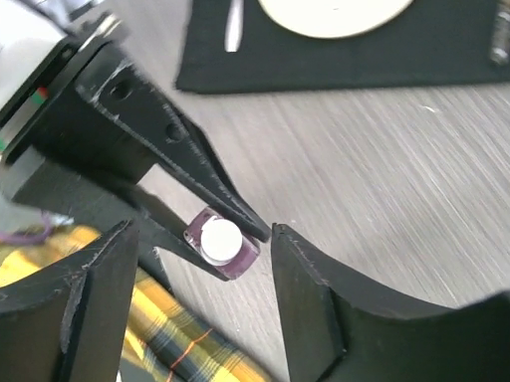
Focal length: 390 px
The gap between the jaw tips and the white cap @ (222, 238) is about 0.03 m.
